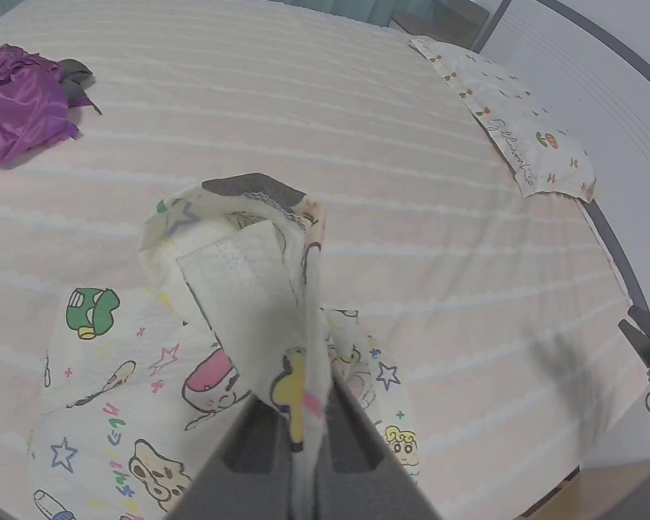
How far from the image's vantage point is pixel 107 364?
0.18 metres

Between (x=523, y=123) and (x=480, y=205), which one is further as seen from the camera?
(x=523, y=123)

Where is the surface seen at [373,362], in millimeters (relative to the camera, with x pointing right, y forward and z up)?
(48, 275, -102)

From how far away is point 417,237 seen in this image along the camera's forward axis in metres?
0.39

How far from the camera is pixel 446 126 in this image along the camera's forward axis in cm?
59.1

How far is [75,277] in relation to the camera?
0.22 meters

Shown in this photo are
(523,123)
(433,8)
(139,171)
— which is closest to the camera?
(139,171)

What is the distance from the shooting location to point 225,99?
40.8cm

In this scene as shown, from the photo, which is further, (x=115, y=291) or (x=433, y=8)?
(x=433, y=8)

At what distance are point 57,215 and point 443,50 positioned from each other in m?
1.11

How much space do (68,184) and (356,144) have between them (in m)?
0.43

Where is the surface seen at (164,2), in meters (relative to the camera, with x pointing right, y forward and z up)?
(-0.494, 0.565, 0.788)

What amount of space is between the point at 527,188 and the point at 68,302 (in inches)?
31.72

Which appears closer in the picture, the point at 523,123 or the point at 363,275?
the point at 363,275

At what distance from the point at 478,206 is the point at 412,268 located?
0.23m

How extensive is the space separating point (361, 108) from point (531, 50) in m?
0.94

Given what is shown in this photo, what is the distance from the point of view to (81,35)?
388 millimetres

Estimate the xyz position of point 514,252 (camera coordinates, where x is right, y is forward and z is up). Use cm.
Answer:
(33.1, 44.7, 0.4)

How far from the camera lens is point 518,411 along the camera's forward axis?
1.029ft

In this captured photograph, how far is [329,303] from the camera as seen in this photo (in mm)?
303

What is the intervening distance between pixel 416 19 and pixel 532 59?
2.344 ft

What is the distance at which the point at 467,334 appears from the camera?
0.34 metres

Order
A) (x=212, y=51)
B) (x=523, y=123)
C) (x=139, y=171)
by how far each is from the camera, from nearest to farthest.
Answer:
(x=139, y=171) → (x=212, y=51) → (x=523, y=123)
